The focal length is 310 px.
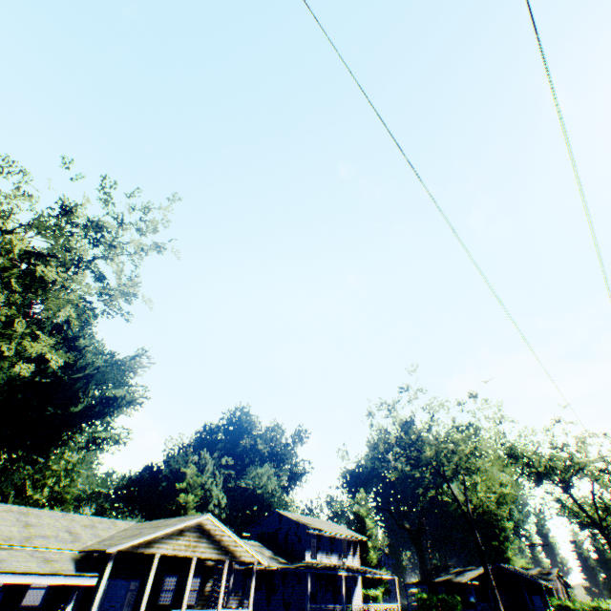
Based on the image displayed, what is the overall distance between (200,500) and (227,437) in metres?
14.8

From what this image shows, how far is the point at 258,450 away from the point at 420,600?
3360 centimetres

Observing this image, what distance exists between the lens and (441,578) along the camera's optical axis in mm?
55406

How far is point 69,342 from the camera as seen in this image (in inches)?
1697

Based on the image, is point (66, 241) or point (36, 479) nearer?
point (66, 241)

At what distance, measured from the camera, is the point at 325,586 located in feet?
111

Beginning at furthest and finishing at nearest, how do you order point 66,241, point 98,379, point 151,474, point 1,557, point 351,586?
point 151,474, point 98,379, point 351,586, point 1,557, point 66,241

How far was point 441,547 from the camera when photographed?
78.4 metres

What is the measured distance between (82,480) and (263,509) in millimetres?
49005

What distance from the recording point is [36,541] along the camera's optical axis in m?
17.5

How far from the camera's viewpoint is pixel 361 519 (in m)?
62.9

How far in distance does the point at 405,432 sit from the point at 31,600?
34820 mm

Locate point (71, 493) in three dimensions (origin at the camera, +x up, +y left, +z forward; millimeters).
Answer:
(-40068, 50059, 65250)

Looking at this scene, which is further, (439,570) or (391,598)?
(391,598)

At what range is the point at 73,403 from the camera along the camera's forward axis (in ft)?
150

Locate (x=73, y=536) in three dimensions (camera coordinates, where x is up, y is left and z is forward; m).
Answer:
(-14.87, 14.93, 19.70)

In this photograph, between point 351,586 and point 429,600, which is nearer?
point 351,586

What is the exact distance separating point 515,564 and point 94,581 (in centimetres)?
8530

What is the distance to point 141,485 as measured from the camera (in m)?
52.4

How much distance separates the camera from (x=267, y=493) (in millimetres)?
47656

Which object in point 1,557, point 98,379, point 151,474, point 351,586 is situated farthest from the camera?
point 151,474

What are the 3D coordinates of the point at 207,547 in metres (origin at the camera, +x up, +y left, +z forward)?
(-15.84, 6.41, 20.00)

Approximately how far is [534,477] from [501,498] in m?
21.4
